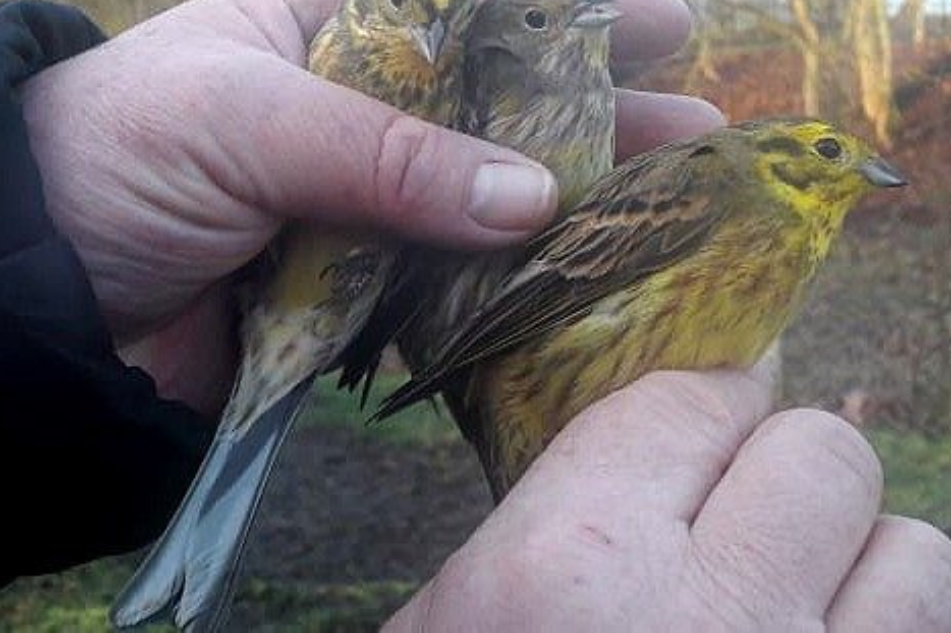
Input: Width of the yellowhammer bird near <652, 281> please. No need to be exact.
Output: roughly 4 centimeters
